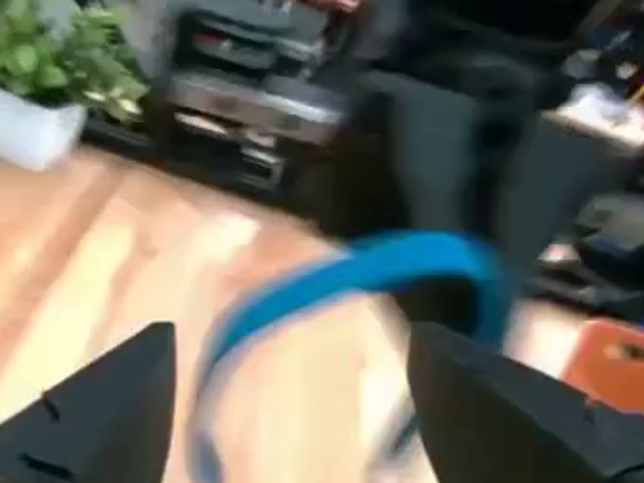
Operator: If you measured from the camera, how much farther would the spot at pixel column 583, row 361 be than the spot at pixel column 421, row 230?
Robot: 34.8 centimeters
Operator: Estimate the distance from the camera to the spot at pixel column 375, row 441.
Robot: 41.8 centimeters
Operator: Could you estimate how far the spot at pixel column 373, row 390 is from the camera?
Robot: 46.2 centimeters
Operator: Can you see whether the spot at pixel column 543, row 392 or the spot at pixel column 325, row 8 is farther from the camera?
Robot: the spot at pixel column 325, row 8
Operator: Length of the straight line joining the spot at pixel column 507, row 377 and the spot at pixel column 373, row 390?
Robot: 38.6 centimeters
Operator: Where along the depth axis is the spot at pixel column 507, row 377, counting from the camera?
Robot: 8.7 centimeters
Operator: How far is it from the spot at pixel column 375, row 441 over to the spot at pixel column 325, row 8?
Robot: 184.7 centimeters
